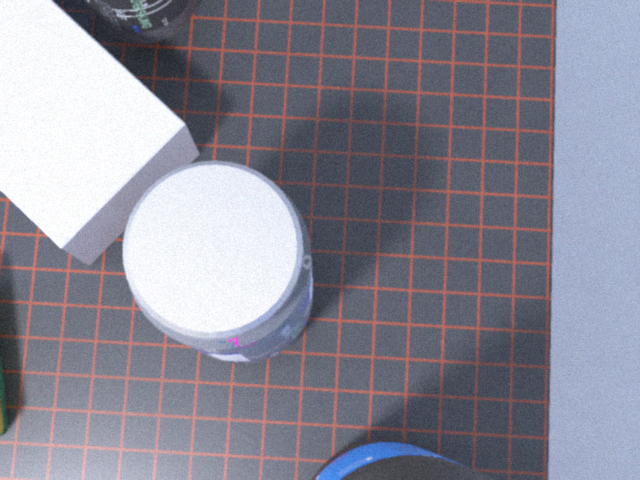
Q: So how far away from us is the surface at (94, 155) in this picture? No need to be exact.
A: around 42cm
Q: The surface at (138, 23) — depth? No need to be exact.
A: around 46cm
Q: Checking: how far is the jar at (220, 261) from my camera right now? No need to be exact.
A: around 32cm
Q: What's the depth to the surface at (425, 223)? No need to be exact.
A: around 47cm
Q: What is the depth value of the surface at (6, 122)? No need to be exact.
A: around 42cm
Q: Any idea how far the jar at (220, 261) is from the surface at (94, 155)? No need to be exact.
A: around 12cm
Q: From the surface at (6, 122), how far is the surface at (483, 203)? No need to be exact.
A: around 22cm
